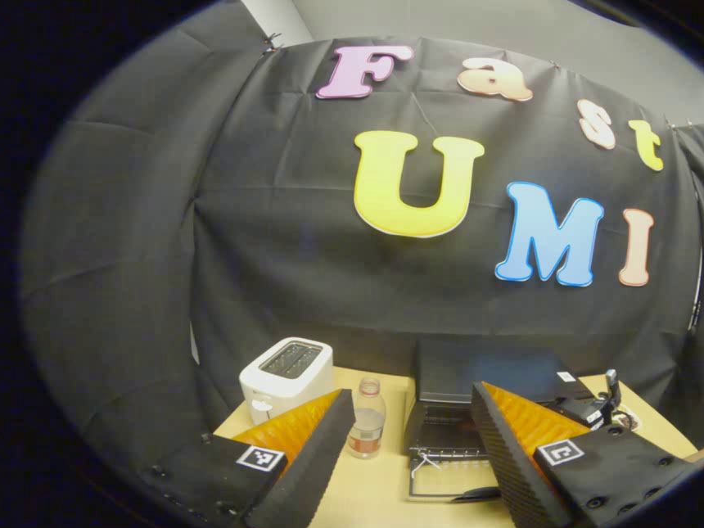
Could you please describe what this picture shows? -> A wide-angle view past two gripper jaws shows a table with several household items on it, in front of a dark backdrop decorated with colourful letters.
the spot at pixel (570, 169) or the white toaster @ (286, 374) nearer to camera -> The white toaster @ (286, 374).
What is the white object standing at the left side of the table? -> It is a toaster.
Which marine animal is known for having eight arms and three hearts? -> The octopus has eight arms and three hearts.
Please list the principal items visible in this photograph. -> Toaster, bottle, black oven, gripper jaws, table, colourful letters, black cloth.
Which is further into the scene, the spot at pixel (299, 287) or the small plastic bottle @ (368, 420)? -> The spot at pixel (299, 287).
